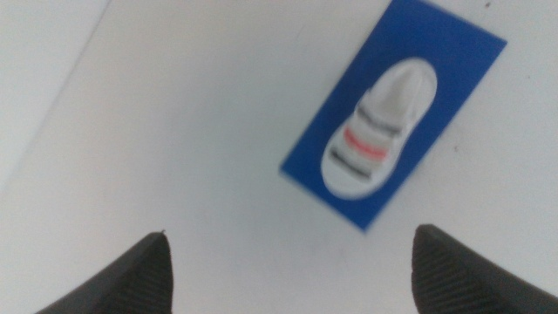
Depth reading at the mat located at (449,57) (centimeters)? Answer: ~31.7 cm
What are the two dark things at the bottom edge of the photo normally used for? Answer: gripping and picking up objects
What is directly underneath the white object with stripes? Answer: a blue rectangle
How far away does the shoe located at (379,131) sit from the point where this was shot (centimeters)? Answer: ~30.0 cm
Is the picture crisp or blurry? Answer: The picture is blurry, with soft edges and little fine detail.
